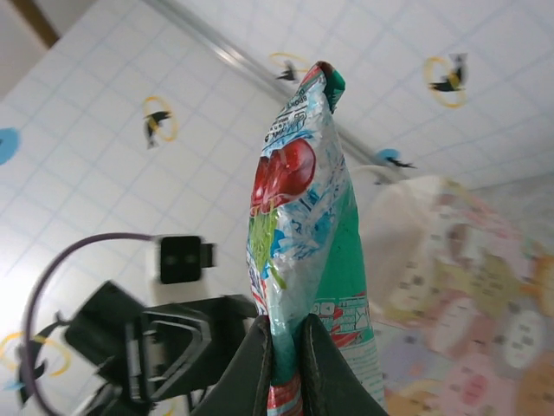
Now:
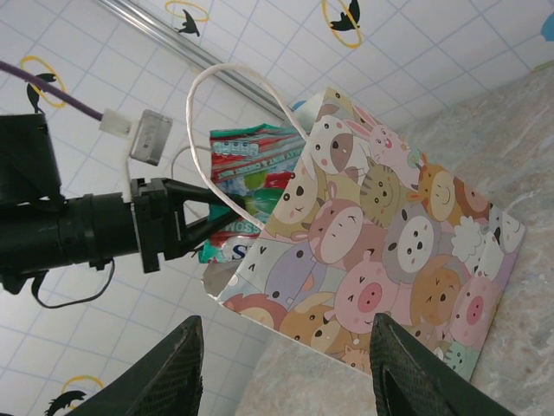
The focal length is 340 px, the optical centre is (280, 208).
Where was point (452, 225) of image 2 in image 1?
out of view
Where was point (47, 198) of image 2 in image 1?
moved
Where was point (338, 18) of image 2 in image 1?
[439, 80]
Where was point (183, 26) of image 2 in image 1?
[284, 74]
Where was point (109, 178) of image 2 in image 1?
[202, 208]
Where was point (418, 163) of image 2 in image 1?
[533, 255]
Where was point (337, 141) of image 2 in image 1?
[455, 232]
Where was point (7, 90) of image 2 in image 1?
[130, 125]
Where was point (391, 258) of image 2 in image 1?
[499, 350]
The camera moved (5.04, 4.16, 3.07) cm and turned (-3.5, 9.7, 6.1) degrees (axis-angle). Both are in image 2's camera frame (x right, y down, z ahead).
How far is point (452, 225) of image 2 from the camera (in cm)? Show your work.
Same point in image 1: out of view, so can't triangulate
Depth ≈ 31.7 cm
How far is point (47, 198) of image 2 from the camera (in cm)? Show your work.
Same point in image 1: it moved, so can't triangulate
Depth ≈ 26.7 cm
